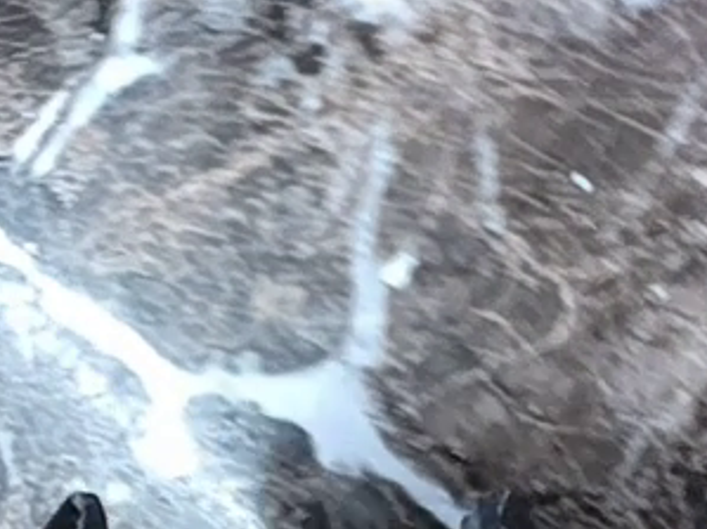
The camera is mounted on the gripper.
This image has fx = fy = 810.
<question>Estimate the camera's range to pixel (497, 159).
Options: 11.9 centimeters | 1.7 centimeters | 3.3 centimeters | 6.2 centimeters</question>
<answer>11.9 centimeters</answer>
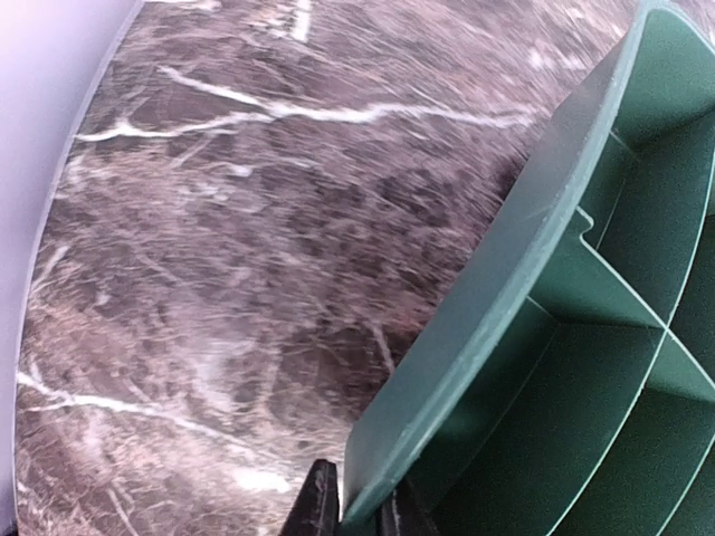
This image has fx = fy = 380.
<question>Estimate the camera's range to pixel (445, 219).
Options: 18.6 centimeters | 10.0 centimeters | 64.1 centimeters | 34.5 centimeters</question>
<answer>18.6 centimeters</answer>
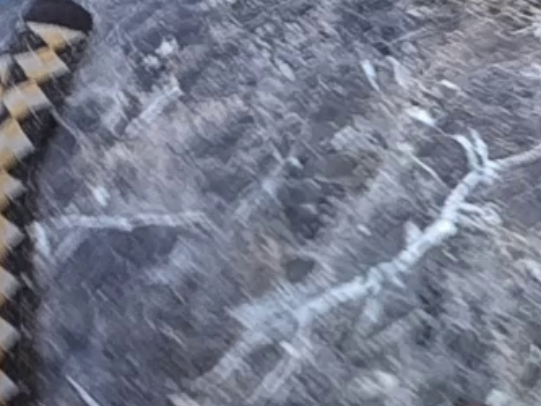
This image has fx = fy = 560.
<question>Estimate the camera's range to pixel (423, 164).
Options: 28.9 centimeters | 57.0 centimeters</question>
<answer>28.9 centimeters</answer>
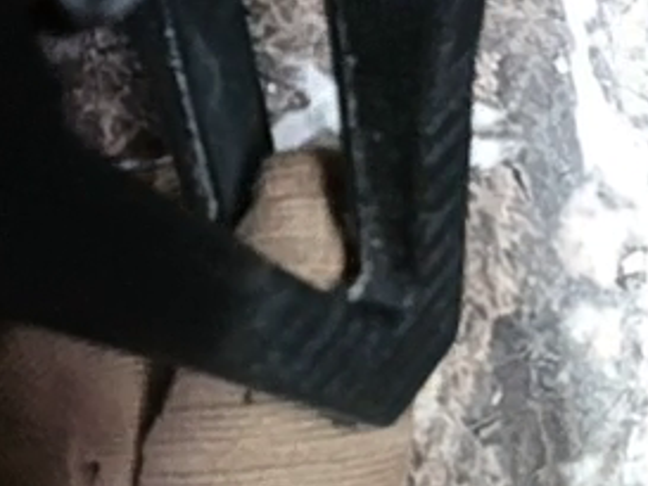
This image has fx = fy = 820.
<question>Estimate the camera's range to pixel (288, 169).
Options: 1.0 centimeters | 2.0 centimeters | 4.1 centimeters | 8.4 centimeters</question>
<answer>8.4 centimeters</answer>
